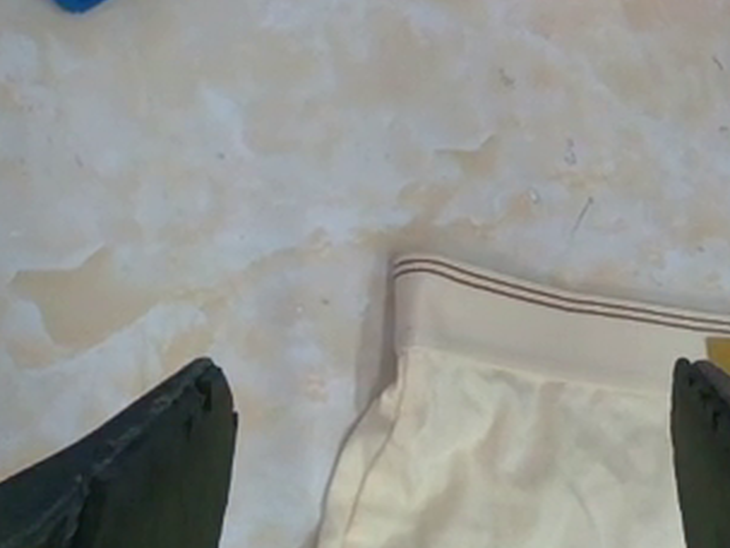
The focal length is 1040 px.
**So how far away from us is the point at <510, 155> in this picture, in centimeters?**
Approximately 38.8cm.

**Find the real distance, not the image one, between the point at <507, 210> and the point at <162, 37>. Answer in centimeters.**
They're about 13.6cm apart.

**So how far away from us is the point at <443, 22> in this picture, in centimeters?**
I'd say 38.9cm.

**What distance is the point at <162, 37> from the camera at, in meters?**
Close to 0.351m.

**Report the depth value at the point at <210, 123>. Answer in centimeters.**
Looks like 35.1cm.

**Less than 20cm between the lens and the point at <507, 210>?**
no

